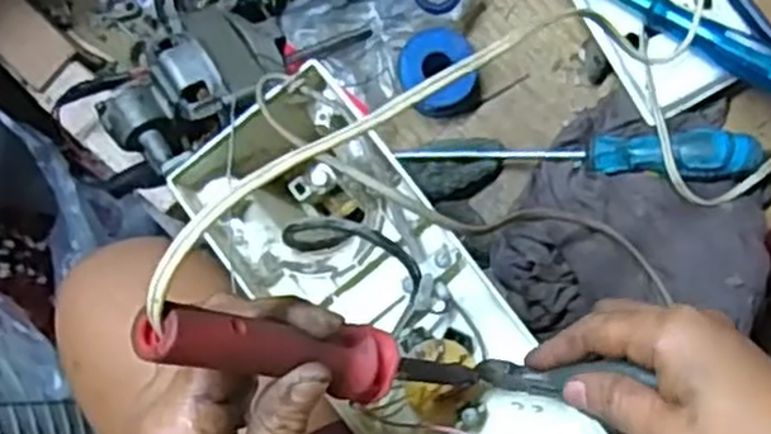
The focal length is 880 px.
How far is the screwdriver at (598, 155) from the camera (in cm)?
59.3
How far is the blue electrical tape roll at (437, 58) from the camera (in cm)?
60.9
